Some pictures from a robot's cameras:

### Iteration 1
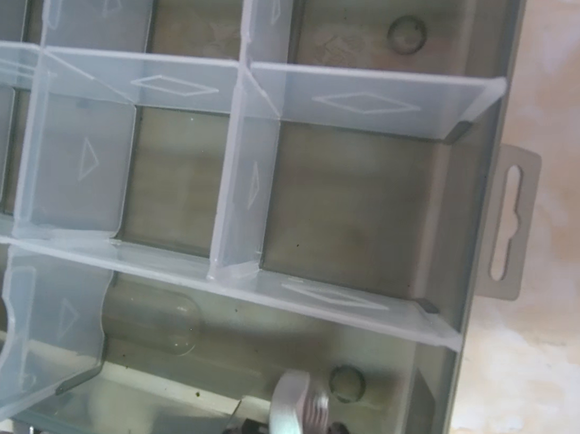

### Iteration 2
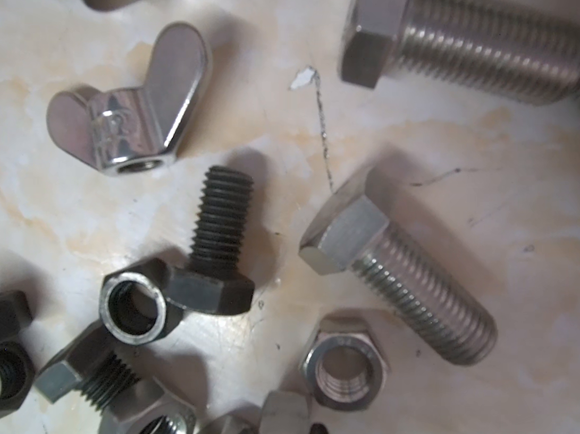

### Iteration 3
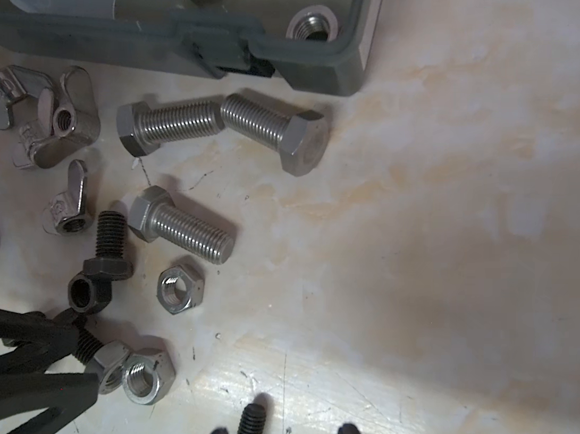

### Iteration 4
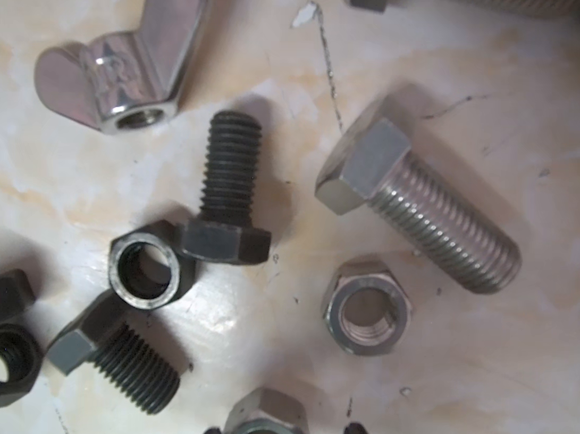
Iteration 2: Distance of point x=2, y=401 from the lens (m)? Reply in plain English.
Point x=2, y=401 sits about 0.103 metres away.
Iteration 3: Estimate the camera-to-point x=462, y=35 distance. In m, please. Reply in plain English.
That's 0.159 metres.
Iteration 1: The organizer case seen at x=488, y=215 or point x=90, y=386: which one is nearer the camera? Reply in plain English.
That's the organizer case seen at x=488, y=215.
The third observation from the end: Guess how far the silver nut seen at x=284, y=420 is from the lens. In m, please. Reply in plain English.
0.092 metres.
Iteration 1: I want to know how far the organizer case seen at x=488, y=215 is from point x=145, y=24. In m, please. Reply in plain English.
Close to 0.172 metres.
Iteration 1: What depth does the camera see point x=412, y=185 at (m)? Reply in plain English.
Approximately 0.155 metres.
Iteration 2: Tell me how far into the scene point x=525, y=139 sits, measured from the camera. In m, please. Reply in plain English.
Estimated at 0.092 metres.
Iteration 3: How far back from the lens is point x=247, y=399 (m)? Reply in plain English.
Approximately 0.173 metres.
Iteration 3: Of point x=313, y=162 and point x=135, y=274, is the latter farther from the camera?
Yes.
